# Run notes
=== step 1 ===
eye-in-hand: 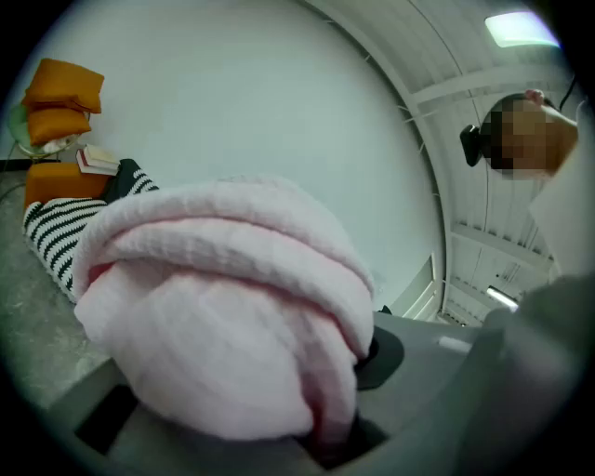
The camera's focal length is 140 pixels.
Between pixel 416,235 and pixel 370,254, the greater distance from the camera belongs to pixel 416,235.
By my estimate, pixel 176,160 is 65 centimeters from the camera.
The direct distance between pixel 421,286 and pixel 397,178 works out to 288 centimeters.
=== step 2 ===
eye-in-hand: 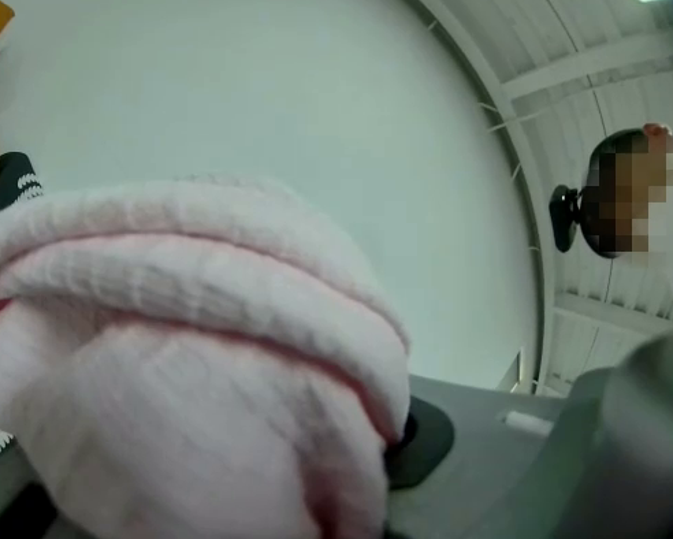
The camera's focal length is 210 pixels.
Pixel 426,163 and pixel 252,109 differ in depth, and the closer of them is pixel 252,109.
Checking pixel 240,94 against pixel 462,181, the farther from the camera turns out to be pixel 462,181.
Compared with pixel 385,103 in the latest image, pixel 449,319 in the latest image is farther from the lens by 38 centimeters.
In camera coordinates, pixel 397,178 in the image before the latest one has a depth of 119 centimeters.
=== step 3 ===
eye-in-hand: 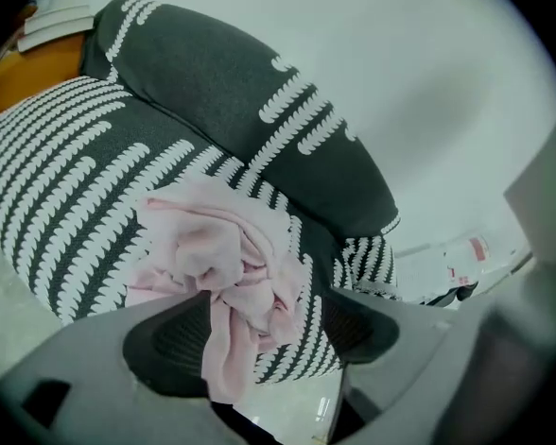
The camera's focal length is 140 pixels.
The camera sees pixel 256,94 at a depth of 29 centimeters.
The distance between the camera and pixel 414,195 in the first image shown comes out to 134 centimeters.
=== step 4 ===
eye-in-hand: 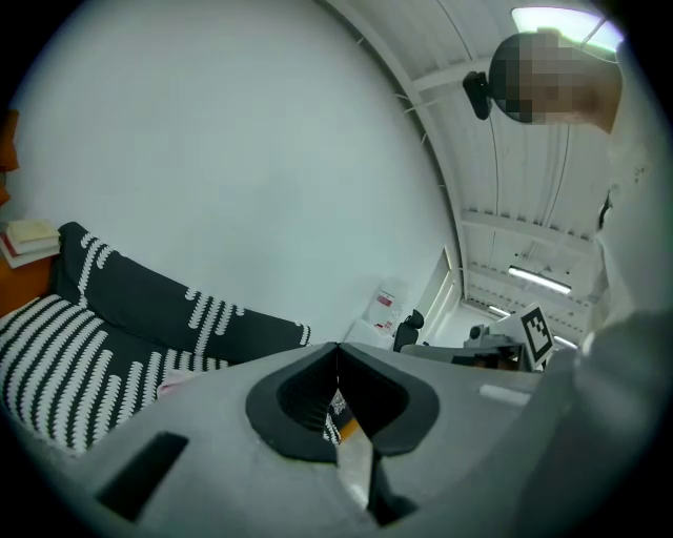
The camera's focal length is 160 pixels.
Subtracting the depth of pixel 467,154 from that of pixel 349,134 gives -37 centimeters.
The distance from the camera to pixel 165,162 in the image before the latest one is 26 centimeters.
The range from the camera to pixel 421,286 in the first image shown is 252 centimeters.
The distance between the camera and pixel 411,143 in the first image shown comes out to 112 centimeters.
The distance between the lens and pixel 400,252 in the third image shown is 76 centimeters.
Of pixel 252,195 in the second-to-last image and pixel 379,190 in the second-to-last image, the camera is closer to pixel 252,195 in the second-to-last image.
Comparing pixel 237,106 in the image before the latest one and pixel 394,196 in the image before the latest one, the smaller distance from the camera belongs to pixel 237,106 in the image before the latest one.
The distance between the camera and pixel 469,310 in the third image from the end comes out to 122 centimeters.
